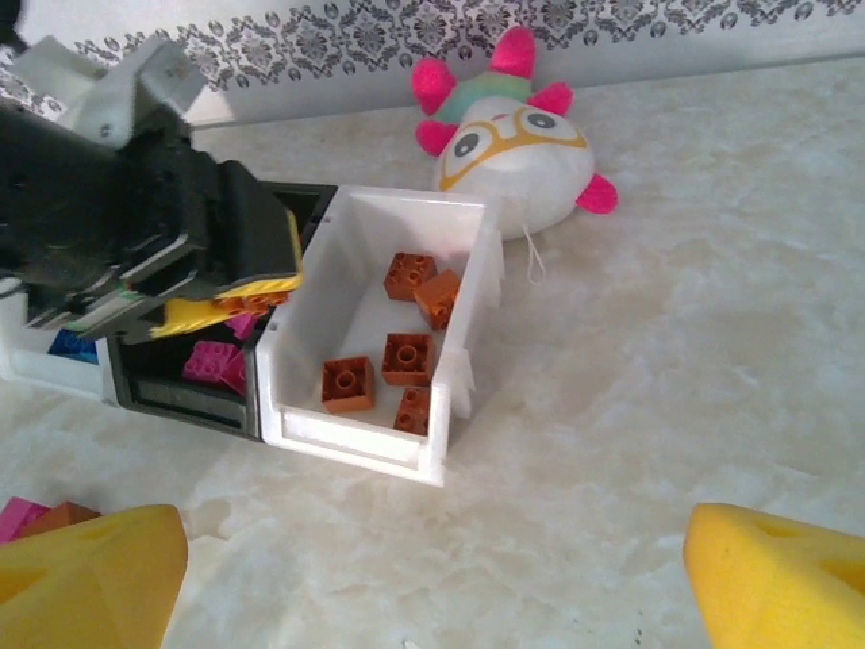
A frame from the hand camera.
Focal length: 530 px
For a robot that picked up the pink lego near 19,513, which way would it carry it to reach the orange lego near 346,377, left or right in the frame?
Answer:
right
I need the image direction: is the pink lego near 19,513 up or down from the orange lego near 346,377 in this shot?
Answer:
down
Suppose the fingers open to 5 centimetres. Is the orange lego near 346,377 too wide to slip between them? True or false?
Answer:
false
